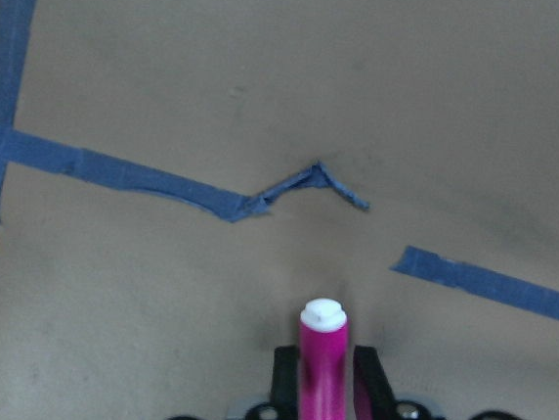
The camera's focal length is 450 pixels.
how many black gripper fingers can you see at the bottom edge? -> There are two black gripper fingers.
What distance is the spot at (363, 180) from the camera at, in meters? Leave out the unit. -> 0.15
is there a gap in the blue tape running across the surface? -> Yes, the tape is broken, with bare surface between the two pieces.
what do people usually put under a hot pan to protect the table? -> A trivet or heat mat
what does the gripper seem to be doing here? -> Holding or grasping a pink marker-like object
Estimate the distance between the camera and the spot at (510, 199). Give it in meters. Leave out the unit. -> 0.15
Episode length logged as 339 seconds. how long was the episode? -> The episode was 339 seconds long.
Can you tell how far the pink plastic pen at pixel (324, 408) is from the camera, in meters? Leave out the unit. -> 0.15
